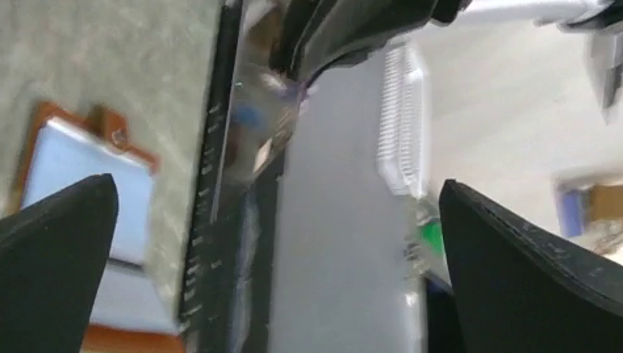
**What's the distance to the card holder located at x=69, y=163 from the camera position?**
342 millimetres.

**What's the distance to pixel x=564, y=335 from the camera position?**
83 millimetres.

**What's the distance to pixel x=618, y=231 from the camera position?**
2357 millimetres.

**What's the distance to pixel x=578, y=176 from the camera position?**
2375 millimetres.

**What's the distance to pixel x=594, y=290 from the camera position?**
80 millimetres.

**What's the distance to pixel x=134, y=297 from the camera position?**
349 millimetres.

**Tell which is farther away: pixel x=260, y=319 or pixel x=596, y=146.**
Pixel x=596, y=146.

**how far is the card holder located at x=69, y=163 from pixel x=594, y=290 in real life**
322 millimetres.

